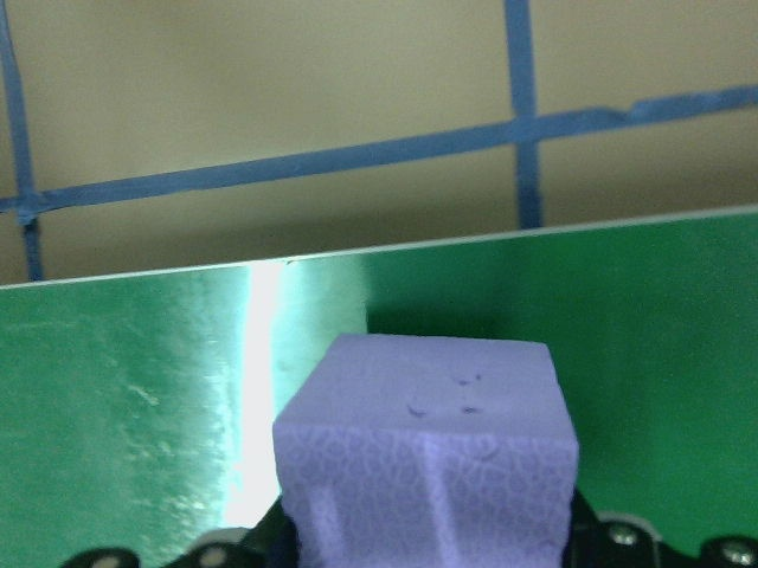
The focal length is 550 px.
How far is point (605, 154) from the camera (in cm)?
23.3
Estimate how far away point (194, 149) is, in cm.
26.0
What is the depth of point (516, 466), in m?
0.113
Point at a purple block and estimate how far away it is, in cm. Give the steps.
Location: (428, 450)
Opposite edges: (275, 451), (577, 451)
Size in pixels = 577 − 275 = 302 px
Physical size ≈ 6.3 cm
Distance = focal length × physical size / size in pixels = 550 × 6.3 / 302 = 11.5 cm
